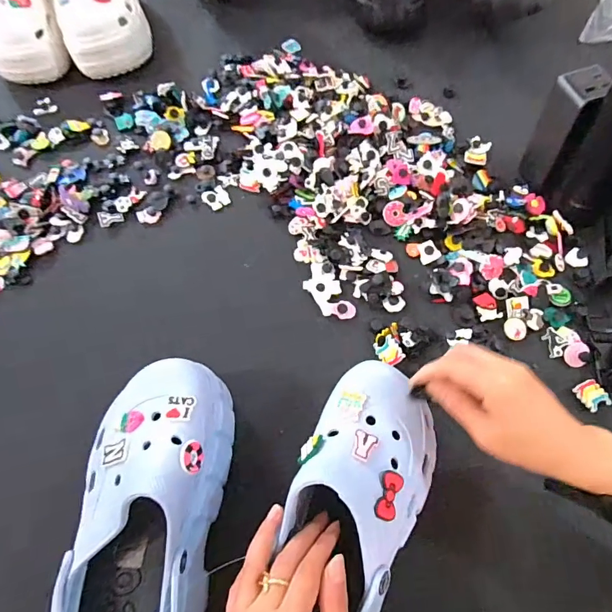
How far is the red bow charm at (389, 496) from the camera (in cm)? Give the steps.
Edges: (393, 471), (384, 521)
True span ≈ 3.8 cm
Span in the image = sqrt((393 - 384)^2 + (521 - 471)^2) = 51 px
Focal length ≈ 430 px
Distance from the camera = focal length * true span / span in the image = 430 * 3.8 / 51 = 32.0 cm
